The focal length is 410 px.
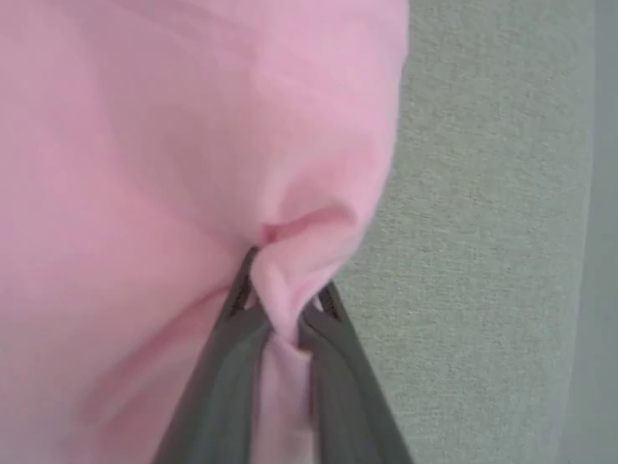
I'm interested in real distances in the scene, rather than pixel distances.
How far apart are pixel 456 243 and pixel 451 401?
83mm

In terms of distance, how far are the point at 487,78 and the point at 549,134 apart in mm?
55

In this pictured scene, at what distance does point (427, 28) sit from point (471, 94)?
0.138 feet

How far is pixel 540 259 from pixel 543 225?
2.0cm

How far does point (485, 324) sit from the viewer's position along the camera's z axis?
237 mm

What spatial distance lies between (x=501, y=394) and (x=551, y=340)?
0.158 feet

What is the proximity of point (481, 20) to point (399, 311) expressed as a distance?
158 millimetres

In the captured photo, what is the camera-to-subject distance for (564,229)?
0.842ft

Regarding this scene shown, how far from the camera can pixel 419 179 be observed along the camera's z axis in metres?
0.21

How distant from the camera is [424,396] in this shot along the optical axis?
21.9cm

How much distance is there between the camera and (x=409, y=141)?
20.4 centimetres

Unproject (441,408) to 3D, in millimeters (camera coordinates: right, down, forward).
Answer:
(68, 91, 224)

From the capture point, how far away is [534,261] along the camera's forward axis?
0.824 feet

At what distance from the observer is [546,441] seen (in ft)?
0.87

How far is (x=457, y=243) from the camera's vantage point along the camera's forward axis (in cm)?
22.6

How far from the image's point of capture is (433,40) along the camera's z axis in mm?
208

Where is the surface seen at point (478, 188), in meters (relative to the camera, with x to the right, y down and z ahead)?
(0.090, -0.024, 0.230)

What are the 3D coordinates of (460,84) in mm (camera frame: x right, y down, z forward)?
(78, -76, 217)
